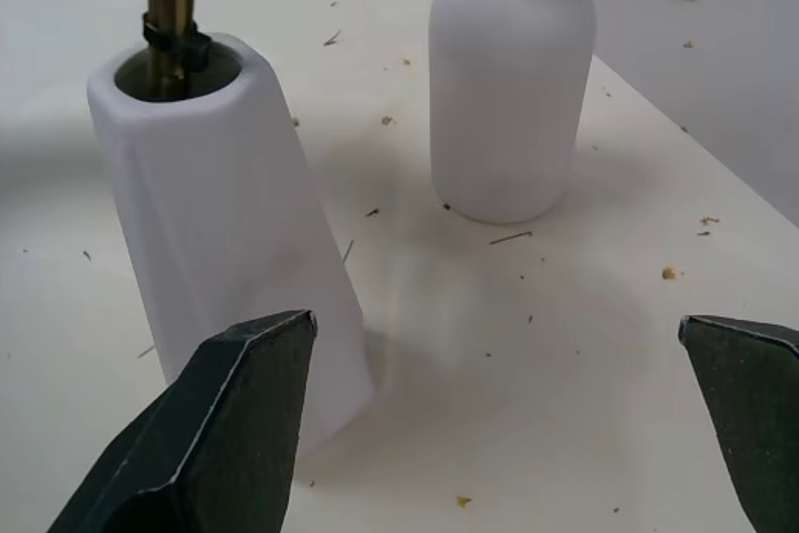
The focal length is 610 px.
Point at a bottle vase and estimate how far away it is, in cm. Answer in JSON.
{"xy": [512, 71], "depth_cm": 26.1}
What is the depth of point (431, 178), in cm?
35.8
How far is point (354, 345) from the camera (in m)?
0.224
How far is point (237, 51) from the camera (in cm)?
16.0
